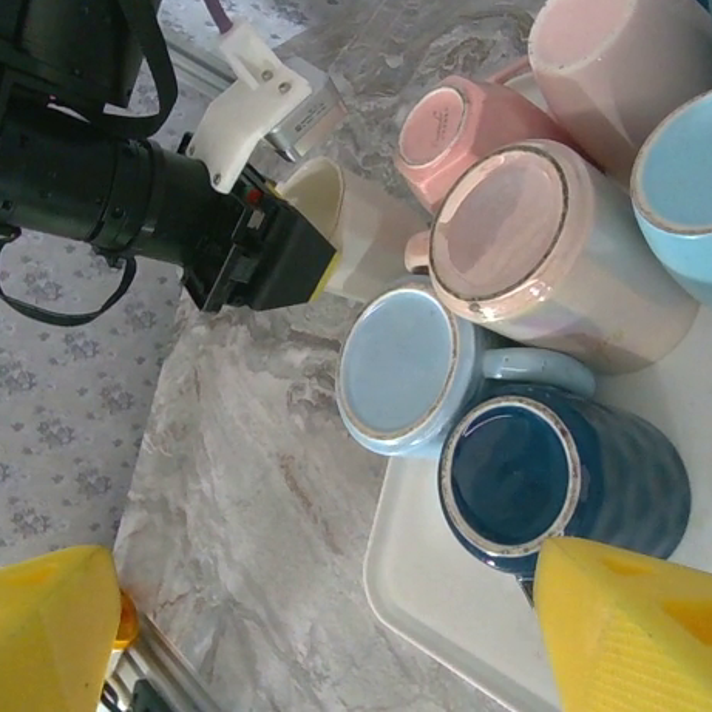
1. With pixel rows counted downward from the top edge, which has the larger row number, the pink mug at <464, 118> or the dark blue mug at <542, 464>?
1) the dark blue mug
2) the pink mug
1
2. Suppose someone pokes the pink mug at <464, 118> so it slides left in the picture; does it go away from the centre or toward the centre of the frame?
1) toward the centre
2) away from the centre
1
